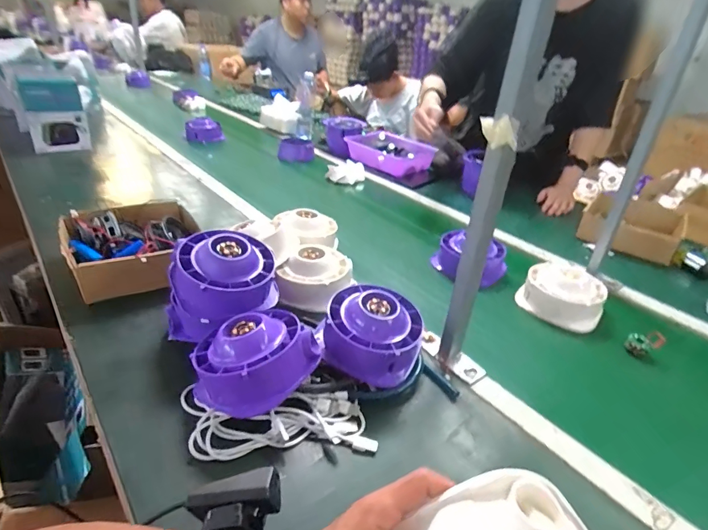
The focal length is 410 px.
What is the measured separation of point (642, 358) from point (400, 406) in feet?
1.340

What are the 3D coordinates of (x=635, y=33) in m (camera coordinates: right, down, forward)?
(0.704, -0.579, 1.035)

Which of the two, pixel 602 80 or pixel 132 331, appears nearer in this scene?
pixel 132 331

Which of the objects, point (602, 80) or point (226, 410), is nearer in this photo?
point (226, 410)

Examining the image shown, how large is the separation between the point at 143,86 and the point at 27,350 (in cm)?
221.5

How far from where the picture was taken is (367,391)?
51.6cm

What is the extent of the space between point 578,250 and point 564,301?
38.3 cm

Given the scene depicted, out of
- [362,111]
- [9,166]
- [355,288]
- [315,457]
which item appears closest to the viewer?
[315,457]

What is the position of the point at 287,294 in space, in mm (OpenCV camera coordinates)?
(-109, 49, 678)

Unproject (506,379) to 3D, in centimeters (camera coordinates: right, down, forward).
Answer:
(25.7, 19.3, 69.7)

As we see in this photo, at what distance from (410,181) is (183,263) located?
0.896m

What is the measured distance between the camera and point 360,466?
45.0cm

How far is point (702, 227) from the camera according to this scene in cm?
151.8

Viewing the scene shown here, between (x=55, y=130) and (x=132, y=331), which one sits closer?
(x=132, y=331)

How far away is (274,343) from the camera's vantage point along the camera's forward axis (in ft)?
1.570

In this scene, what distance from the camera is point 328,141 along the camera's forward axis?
144.7 cm

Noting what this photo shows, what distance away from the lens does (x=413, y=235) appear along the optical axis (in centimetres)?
103.9

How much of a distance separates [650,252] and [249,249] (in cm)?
83.0

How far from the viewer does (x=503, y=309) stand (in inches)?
27.49

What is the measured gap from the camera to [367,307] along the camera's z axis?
1.764 ft

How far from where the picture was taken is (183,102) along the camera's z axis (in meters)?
2.174

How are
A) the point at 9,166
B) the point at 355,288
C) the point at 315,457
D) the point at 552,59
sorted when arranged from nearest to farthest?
the point at 315,457 → the point at 355,288 → the point at 552,59 → the point at 9,166

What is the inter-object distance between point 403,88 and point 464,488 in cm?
189.7
